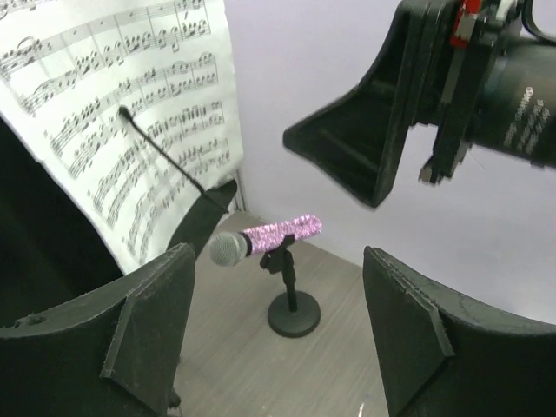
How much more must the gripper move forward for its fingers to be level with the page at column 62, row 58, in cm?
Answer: Around 13.3 centimetres forward.
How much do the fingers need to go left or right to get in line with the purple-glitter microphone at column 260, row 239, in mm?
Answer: That's 34 millimetres to the left.
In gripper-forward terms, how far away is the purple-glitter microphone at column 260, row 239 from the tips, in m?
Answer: 0.252 metres along the approach axis.
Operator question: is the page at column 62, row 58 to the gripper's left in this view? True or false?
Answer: True.
